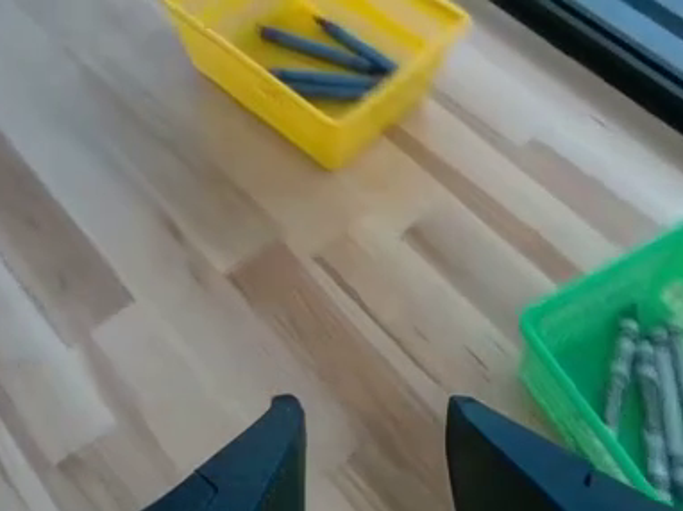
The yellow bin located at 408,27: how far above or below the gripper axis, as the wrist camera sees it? up by 10.0 cm
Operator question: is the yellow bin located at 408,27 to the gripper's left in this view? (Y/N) N
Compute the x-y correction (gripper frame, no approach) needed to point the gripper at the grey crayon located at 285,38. left by 4.1 cm, then up by 9.7 cm
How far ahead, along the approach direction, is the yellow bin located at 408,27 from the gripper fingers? 29.5 cm
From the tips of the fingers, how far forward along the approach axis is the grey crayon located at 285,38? 33.0 cm
